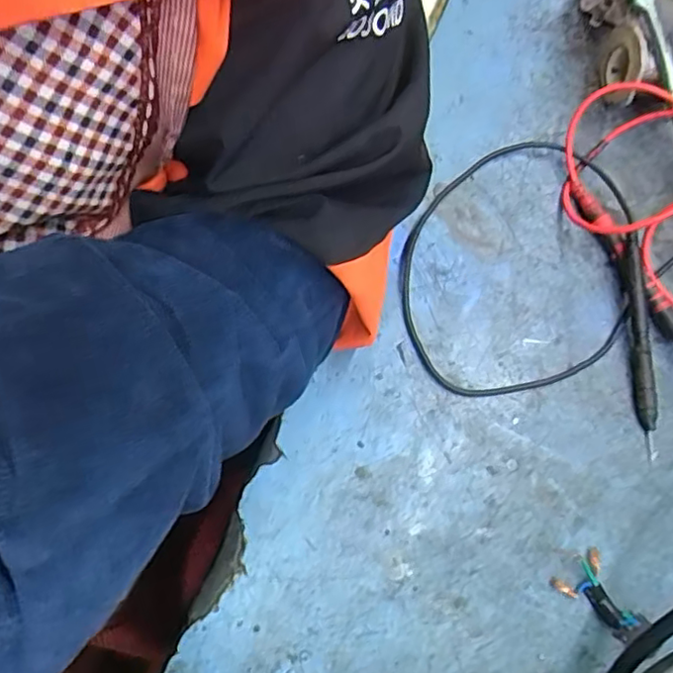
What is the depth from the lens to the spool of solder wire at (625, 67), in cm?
35.9
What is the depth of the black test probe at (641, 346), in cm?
33.1
